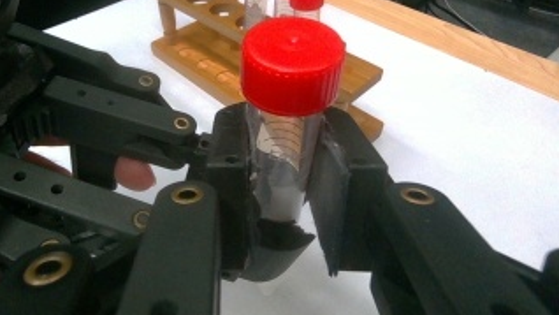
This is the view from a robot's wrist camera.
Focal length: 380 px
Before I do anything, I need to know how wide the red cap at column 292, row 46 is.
About 1.6 cm across.

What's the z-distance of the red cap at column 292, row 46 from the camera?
It's about 6.1 cm away.

